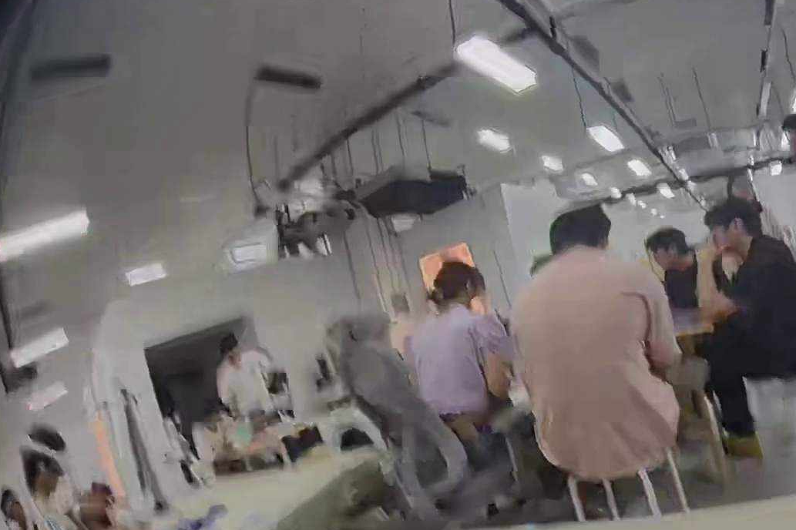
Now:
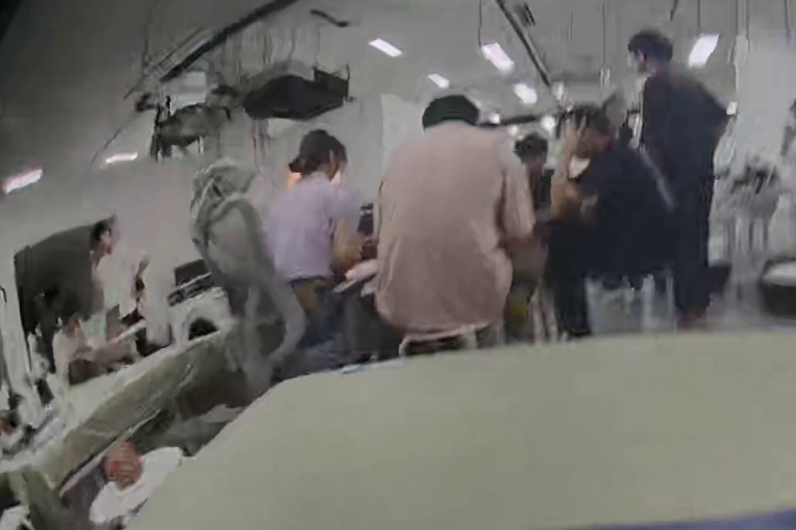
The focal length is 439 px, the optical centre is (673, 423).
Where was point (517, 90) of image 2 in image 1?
[631, 165]
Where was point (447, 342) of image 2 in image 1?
[621, 486]
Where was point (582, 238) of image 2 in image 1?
[741, 351]
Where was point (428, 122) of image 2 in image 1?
[556, 245]
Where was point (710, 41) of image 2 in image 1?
out of view
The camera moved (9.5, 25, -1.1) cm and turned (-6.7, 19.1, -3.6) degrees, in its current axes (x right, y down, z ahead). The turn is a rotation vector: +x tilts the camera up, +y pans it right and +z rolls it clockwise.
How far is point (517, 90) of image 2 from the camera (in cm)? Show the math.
Match in image 1: (631, 165)
Lens distortion: too large to triangulate
Depth by eye: about 545.0 cm
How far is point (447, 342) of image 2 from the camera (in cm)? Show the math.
Match in image 1: (621, 486)
Lens distortion: too large to triangulate
Depth by eye: about 122.1 cm
